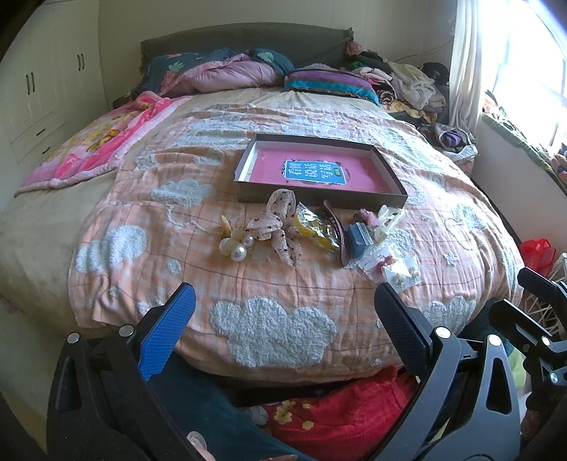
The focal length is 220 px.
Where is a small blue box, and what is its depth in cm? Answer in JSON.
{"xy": [360, 239], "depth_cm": 28.8}
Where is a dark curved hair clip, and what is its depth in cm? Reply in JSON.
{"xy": [338, 230], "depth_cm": 30.5}
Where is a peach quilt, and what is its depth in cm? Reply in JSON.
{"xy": [284, 277], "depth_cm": 27.4}
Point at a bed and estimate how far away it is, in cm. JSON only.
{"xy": [117, 198], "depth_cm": 36.6}
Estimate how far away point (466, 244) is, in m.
0.321
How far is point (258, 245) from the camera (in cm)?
30.6
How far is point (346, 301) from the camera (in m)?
0.257
